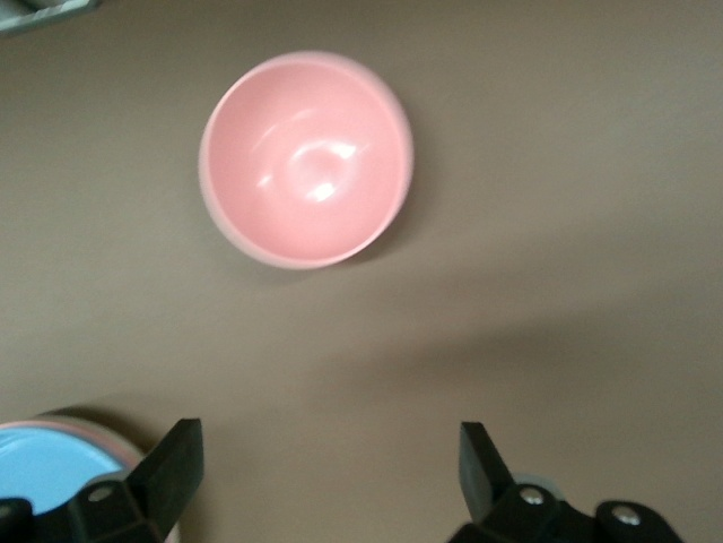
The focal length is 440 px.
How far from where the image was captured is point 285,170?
0.325 metres

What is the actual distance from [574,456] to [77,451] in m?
0.390

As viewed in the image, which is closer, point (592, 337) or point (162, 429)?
point (592, 337)

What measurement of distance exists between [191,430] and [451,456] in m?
0.259

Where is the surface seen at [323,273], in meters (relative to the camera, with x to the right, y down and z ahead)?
(-0.032, 0.000, 0.343)

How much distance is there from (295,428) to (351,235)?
164mm

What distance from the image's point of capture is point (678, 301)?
1.068ft

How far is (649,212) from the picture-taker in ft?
1.057

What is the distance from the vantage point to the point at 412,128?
33.1 centimetres

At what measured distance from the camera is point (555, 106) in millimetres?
323

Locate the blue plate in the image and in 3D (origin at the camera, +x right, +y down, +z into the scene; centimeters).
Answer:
(46, 471), at (-25.7, 16.0, 35.0)

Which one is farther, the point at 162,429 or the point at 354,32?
the point at 162,429

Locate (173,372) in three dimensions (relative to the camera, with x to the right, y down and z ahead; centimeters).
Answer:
(-15.6, 8.1, 35.5)

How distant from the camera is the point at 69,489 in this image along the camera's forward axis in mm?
352

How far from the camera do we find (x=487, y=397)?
0.341 m

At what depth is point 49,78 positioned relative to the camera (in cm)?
34.5

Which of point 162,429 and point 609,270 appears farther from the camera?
point 162,429

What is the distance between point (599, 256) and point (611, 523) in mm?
271
